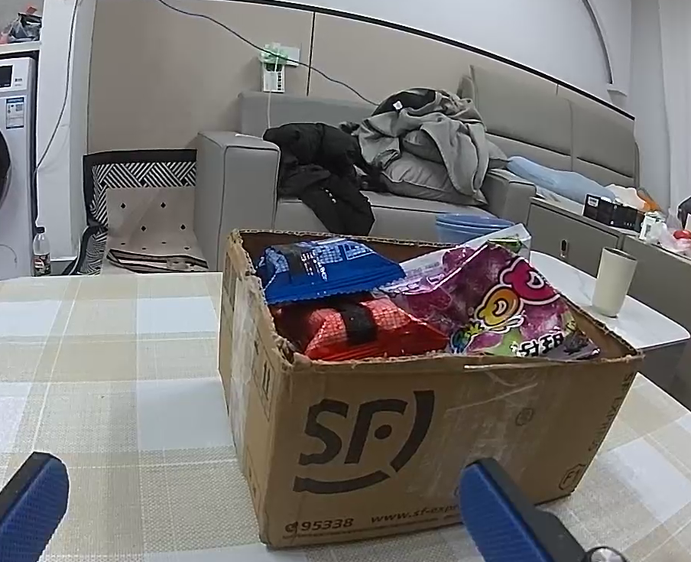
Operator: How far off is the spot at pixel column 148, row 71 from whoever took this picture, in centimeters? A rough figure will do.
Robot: roughly 227 centimeters
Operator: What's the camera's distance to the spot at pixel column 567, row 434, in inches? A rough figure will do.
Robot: roughly 10 inches
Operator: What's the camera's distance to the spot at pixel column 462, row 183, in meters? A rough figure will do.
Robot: roughly 2.38 meters
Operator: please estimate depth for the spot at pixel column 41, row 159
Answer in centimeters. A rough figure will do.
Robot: roughly 172 centimeters
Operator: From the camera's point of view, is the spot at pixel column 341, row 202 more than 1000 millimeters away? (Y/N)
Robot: Y
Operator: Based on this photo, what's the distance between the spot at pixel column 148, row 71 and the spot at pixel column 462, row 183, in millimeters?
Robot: roughly 1795 millimeters
